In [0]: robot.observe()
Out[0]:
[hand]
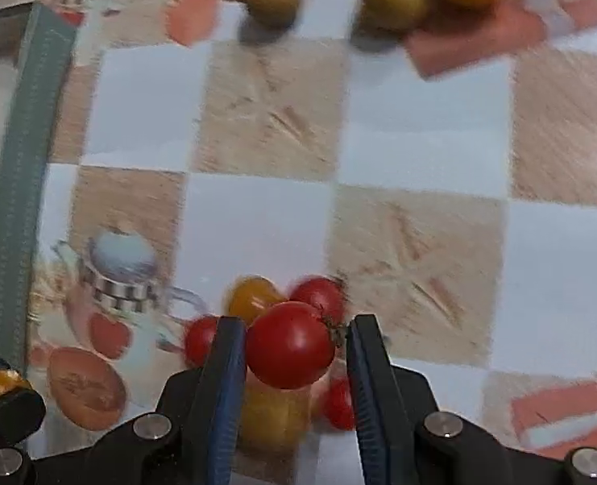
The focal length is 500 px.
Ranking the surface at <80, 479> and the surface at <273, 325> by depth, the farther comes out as the surface at <273, 325>.
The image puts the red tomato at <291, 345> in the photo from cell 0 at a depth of 117 mm.
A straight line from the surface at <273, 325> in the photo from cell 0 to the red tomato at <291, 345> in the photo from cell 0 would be 7 mm long.
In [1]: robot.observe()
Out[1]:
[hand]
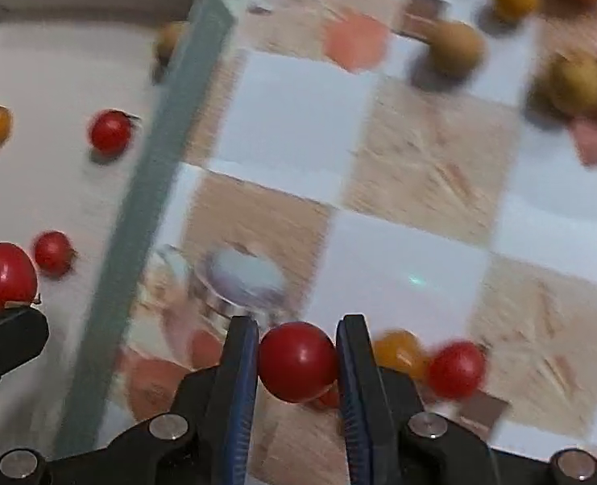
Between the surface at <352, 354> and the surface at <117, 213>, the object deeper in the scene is the surface at <117, 213>.
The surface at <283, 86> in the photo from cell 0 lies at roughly 203 mm from the camera.
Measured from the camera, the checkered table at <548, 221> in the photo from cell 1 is 183 mm away.
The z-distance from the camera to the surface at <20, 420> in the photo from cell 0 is 141 mm.
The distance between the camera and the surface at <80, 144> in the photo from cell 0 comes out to 235 mm.
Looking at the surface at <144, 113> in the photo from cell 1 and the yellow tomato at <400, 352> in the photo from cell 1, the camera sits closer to the yellow tomato at <400, 352> in the photo from cell 1.
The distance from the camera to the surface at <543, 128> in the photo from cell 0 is 169 mm.
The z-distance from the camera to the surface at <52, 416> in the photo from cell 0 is 230 mm.
